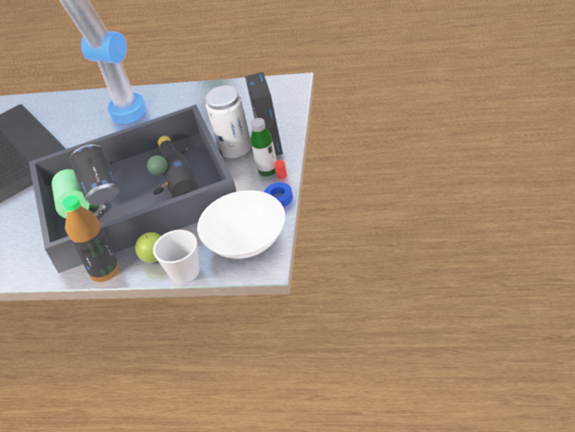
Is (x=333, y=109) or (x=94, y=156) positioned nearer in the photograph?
(x=94, y=156)

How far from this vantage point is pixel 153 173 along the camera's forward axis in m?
1.627

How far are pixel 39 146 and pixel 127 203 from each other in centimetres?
34.4

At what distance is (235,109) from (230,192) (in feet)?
0.629

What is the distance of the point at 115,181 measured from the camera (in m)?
1.588

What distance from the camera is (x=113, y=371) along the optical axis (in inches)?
83.72

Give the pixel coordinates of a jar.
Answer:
(228, 122)

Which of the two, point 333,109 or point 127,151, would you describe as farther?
point 333,109

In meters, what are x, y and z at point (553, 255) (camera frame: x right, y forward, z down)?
(0.764, 2.177, 0.115)

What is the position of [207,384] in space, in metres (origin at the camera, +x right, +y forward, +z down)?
(-0.217, 2.047, 0.456)

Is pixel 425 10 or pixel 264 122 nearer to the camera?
pixel 264 122

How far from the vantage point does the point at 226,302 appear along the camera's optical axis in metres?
2.241

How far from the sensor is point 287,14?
3.351 metres

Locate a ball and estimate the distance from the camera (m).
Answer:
[157,165], 1.618 m

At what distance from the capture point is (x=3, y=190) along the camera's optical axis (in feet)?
5.751

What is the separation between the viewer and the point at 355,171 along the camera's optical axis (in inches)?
100.66

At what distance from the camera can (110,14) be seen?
359.4cm

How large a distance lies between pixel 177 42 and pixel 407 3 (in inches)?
39.85

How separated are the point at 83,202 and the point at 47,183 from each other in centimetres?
18.9
